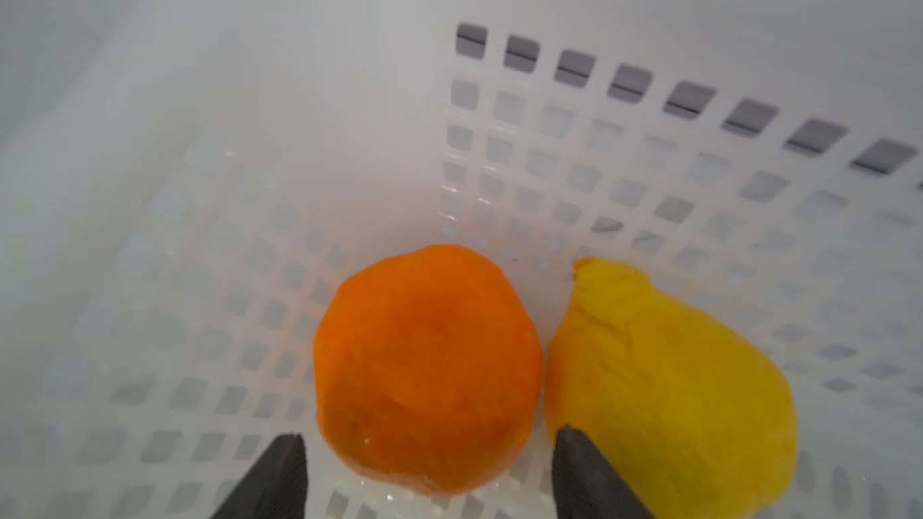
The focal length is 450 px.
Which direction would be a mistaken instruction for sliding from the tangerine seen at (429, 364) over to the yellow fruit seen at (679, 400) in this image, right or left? left
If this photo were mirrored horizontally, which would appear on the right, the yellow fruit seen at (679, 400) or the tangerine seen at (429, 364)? the tangerine
